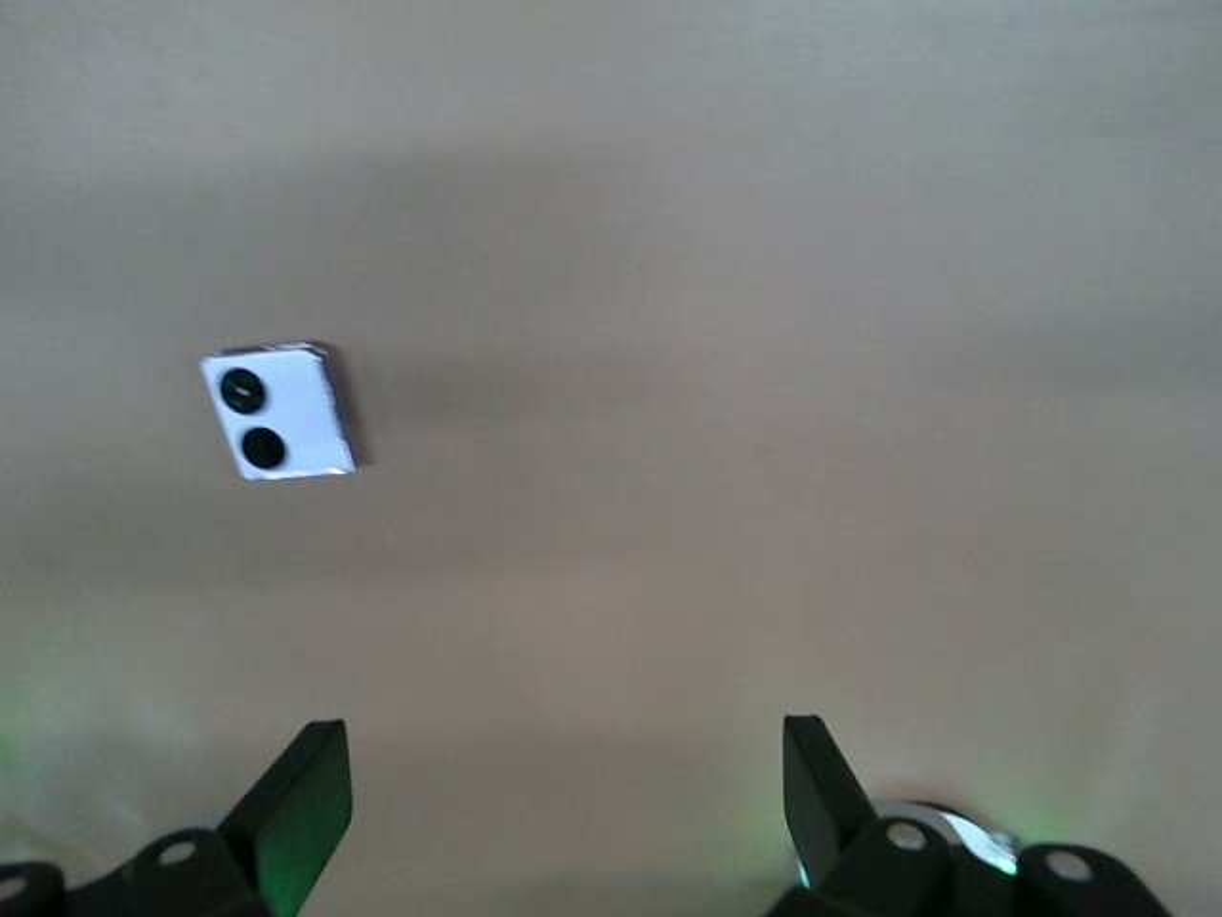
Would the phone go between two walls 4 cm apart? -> No
